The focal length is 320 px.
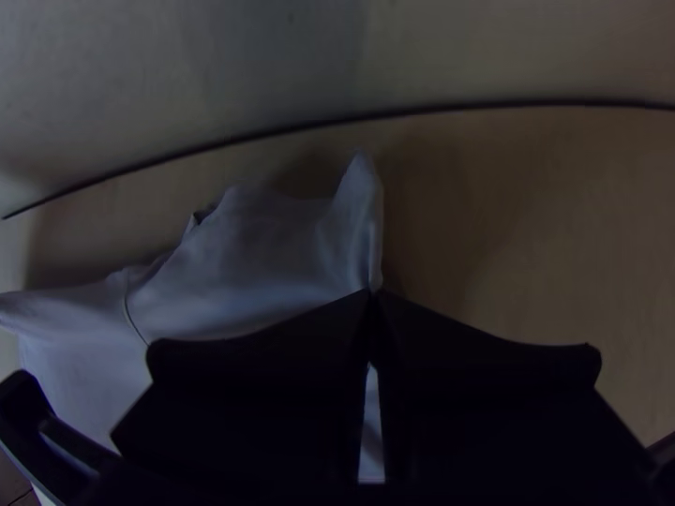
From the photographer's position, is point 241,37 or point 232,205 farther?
point 232,205

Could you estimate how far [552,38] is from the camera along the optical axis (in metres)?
0.132

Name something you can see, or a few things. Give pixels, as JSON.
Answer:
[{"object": "sleeve cloth", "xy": [254, 254]}]

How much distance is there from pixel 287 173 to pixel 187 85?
0.100m

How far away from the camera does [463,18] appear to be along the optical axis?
13.2 cm

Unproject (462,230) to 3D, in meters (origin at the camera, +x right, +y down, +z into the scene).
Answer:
(0.076, -0.012, 0.186)

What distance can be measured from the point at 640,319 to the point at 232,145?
1.091 ft

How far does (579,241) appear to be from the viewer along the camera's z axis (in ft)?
0.537

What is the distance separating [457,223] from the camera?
0.187 metres

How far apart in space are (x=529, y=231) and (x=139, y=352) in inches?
11.38

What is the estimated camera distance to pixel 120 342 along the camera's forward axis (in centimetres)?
20.9

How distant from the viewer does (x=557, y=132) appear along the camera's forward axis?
0.175m

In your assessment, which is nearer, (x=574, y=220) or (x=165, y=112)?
(x=574, y=220)

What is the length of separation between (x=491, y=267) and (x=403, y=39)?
14.7 cm

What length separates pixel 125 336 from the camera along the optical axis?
0.207 metres

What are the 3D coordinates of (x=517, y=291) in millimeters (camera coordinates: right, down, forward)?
(107, 26, 172)

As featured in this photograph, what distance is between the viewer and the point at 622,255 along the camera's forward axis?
0.153 m
